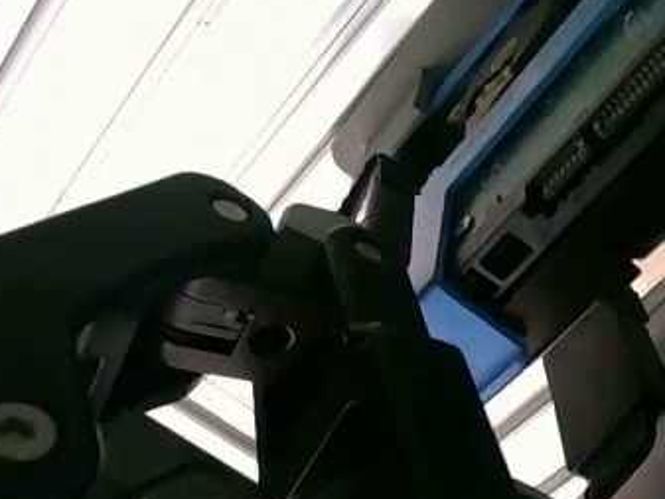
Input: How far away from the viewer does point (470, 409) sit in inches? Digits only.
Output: 3.3
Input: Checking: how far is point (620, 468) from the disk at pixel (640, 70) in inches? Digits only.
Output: 2.4
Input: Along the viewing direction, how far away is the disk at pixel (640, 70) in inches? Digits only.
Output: 4.5
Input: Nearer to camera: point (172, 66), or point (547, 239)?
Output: point (547, 239)
